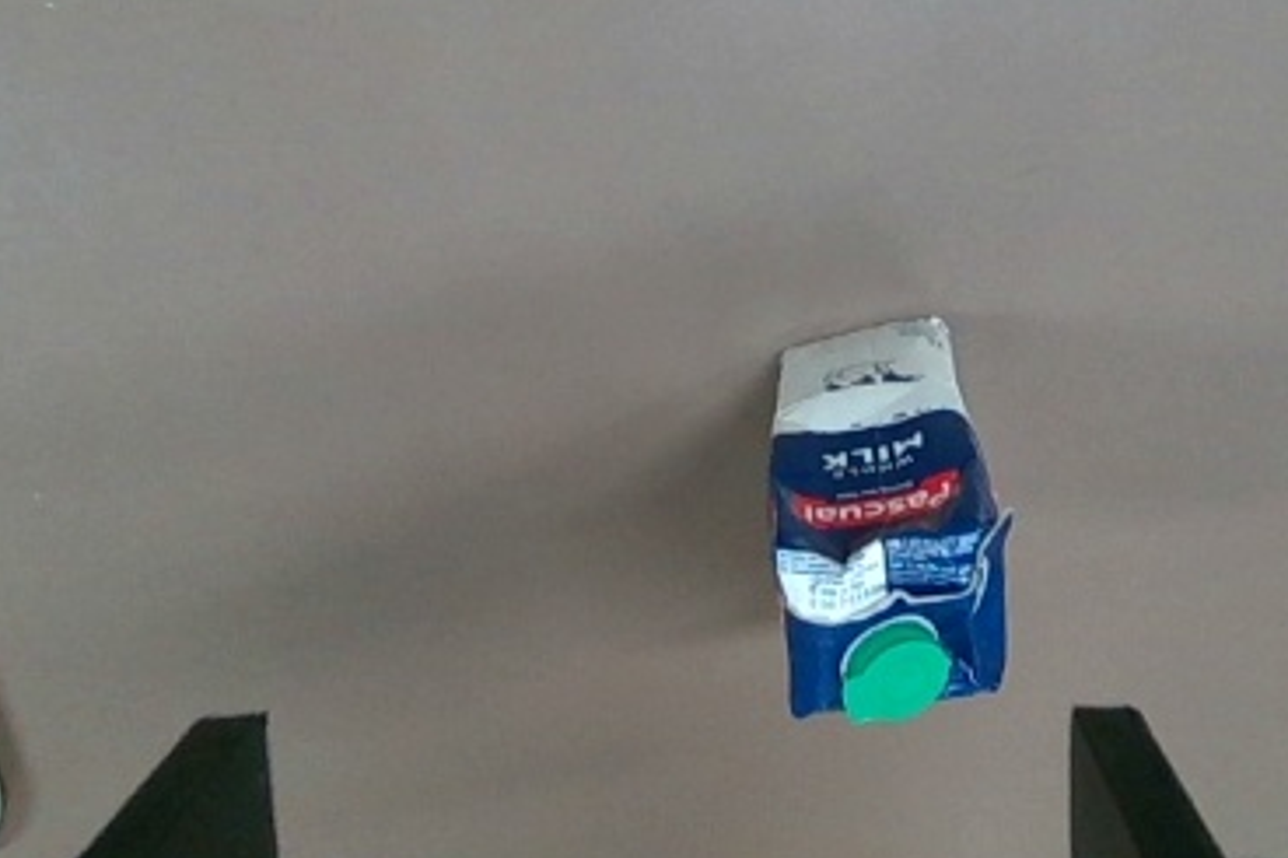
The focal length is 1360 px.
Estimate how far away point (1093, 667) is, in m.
0.625
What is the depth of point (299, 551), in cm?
62.3
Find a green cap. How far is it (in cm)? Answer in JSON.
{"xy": [897, 670], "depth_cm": 41.2}
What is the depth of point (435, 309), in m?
0.606
